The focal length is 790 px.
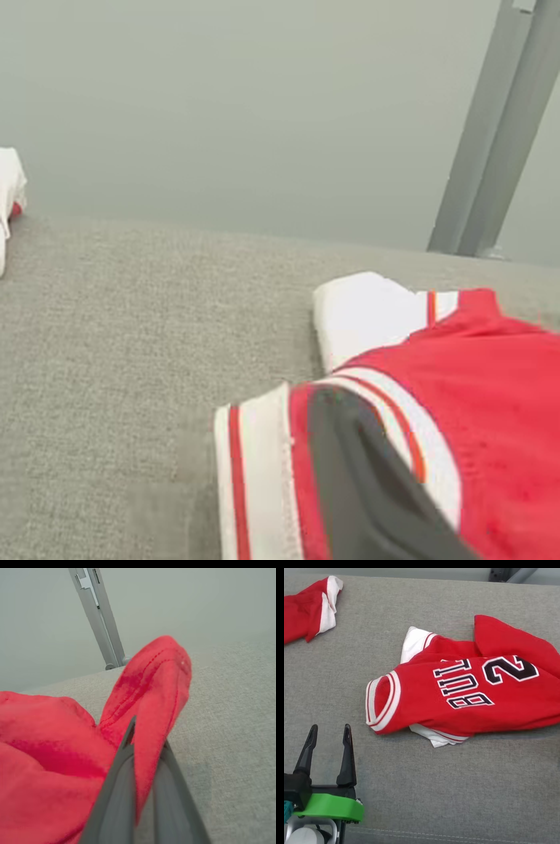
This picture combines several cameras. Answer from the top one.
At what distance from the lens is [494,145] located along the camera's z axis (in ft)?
2.599

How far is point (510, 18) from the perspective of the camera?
2.419 feet

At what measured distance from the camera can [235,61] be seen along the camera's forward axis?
719mm

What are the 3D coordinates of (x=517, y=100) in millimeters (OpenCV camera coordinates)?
(208, -160, 777)

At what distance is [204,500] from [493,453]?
0.090 metres

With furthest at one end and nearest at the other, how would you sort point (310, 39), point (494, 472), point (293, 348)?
1. point (310, 39)
2. point (293, 348)
3. point (494, 472)

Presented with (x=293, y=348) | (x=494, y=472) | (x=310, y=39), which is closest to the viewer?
(x=494, y=472)

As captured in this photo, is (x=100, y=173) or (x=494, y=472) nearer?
(x=494, y=472)

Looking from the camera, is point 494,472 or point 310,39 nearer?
point 494,472

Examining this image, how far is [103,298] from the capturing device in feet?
1.170

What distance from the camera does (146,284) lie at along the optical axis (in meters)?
0.378

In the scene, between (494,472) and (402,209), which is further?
(402,209)

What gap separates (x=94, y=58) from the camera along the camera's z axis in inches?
27.58

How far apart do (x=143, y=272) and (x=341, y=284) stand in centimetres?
10.0

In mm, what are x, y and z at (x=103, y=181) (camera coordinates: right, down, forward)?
(-170, -96, 750)

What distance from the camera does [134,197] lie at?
0.761 meters

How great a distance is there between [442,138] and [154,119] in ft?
0.871

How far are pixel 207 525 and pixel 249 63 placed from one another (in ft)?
1.803

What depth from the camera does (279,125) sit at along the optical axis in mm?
749

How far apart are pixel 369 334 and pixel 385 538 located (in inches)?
9.50

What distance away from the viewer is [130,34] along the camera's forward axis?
2.281 ft

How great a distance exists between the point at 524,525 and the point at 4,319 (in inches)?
8.83

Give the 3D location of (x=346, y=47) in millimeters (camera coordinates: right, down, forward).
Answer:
(53, -201, 726)
